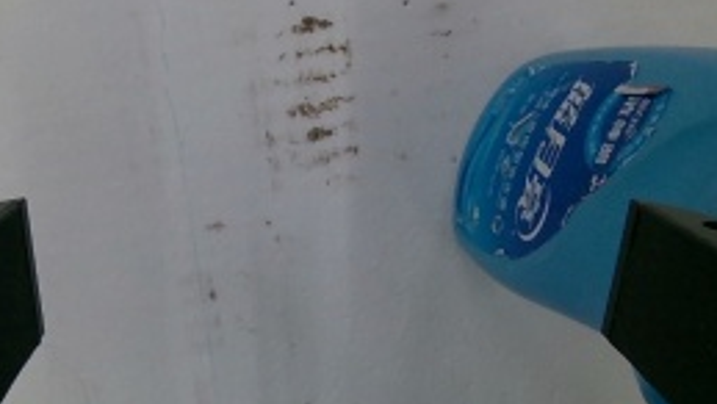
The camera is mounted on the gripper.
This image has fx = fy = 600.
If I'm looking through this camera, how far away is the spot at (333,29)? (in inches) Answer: 9.9 inches
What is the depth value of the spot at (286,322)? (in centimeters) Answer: 27.2 centimeters
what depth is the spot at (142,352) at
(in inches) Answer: 10.5 inches
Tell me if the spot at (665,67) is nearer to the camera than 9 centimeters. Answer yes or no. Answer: no
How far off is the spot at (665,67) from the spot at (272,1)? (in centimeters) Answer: 14.8 centimeters
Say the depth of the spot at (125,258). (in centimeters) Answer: 25.8 centimeters
